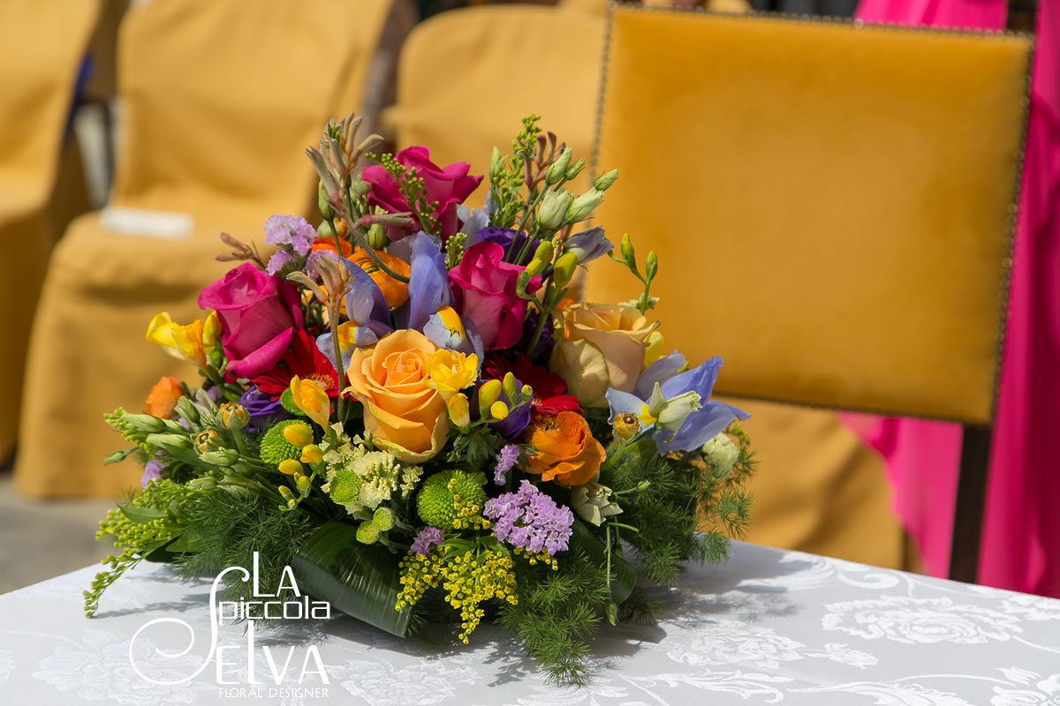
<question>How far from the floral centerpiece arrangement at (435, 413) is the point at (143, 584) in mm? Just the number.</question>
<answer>267</answer>
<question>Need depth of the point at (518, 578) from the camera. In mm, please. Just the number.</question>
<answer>1041</answer>
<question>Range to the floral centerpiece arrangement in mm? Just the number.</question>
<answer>1019</answer>
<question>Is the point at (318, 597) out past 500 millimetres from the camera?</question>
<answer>Yes</answer>
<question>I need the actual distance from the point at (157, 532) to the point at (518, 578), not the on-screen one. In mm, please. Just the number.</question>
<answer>239</answer>
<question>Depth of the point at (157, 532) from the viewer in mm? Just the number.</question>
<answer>1076</answer>
